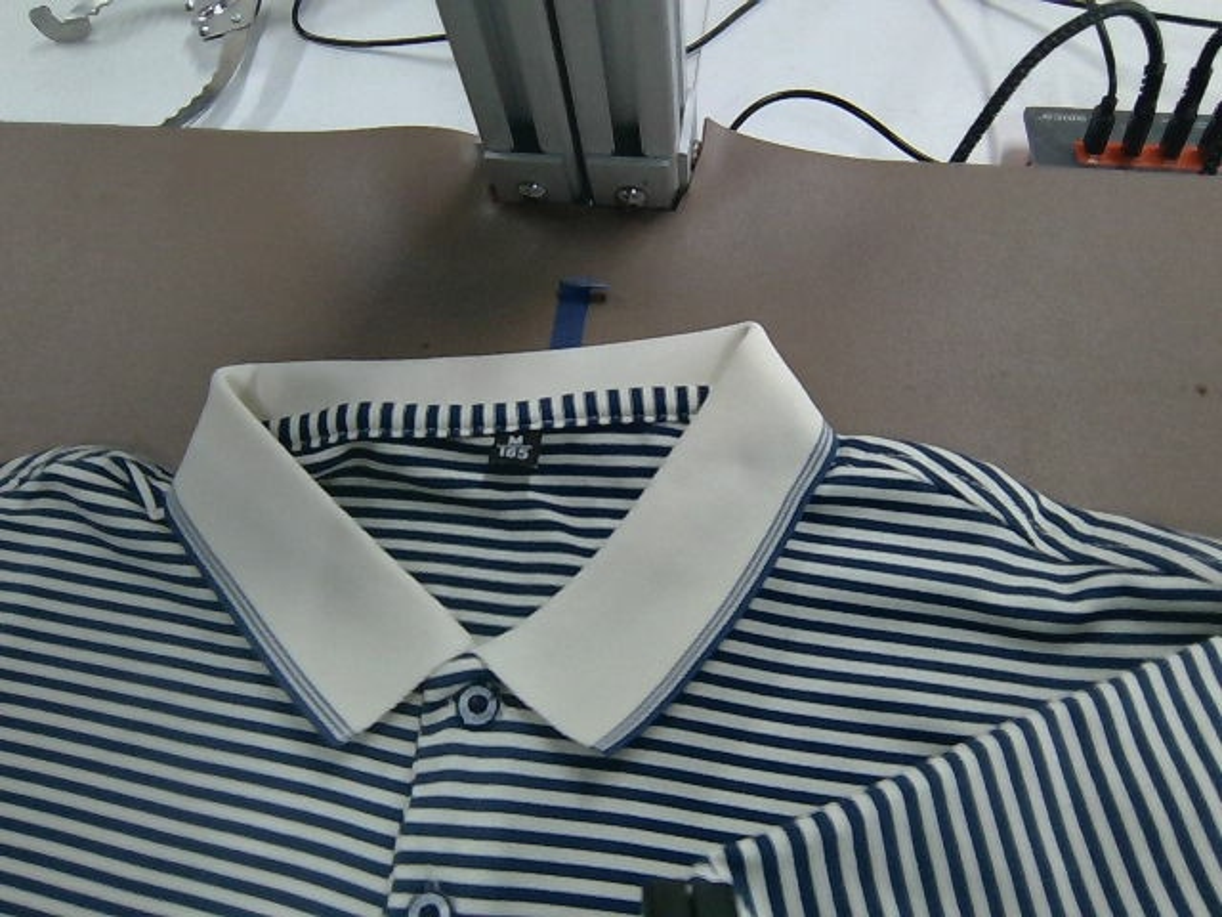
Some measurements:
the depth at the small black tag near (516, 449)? 256 mm.
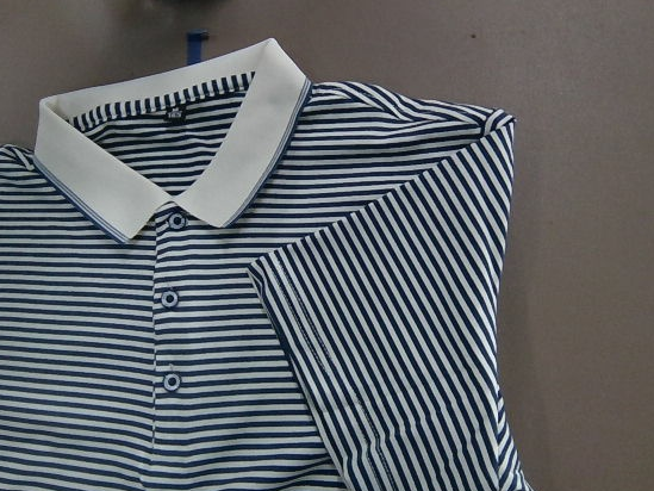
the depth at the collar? 358 mm.
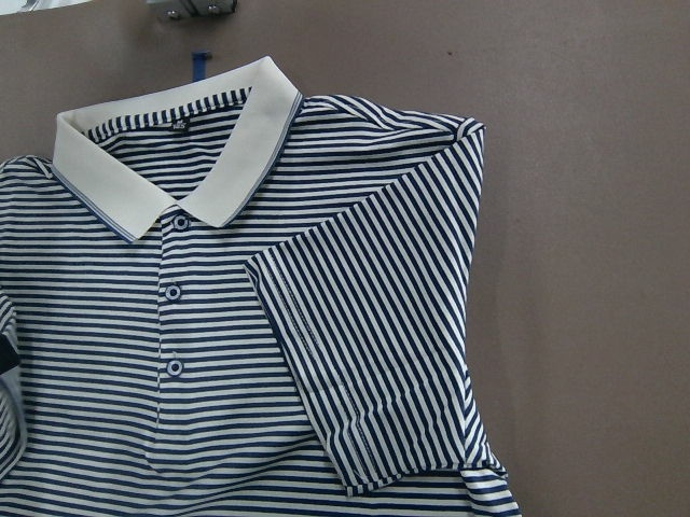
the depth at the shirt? 344 mm.
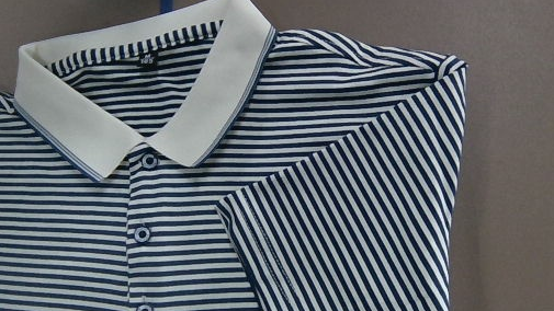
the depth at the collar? 348 mm.
